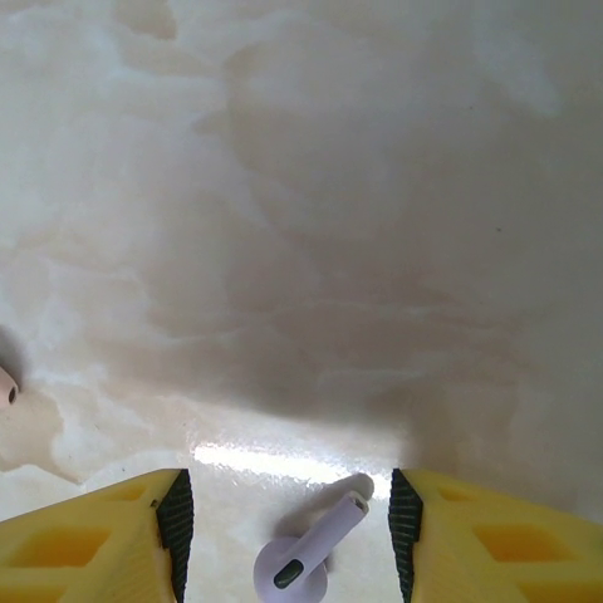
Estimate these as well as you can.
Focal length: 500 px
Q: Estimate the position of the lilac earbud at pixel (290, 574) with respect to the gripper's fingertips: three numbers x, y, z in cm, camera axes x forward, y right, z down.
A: [1.1, 0.0, 2.1]
